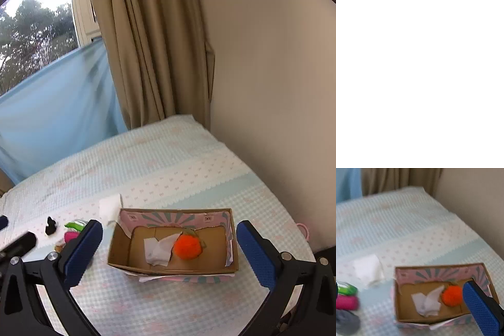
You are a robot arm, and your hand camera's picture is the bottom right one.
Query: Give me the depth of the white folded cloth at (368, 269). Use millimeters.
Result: Approx. 539 mm
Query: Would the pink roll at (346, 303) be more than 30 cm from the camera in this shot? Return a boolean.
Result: True
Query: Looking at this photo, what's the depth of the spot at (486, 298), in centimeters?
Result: Approx. 9 cm
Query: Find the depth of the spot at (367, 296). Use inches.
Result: Approx. 18 in
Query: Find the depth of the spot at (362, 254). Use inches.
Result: Approx. 23 in
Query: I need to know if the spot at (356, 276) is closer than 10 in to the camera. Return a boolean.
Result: False
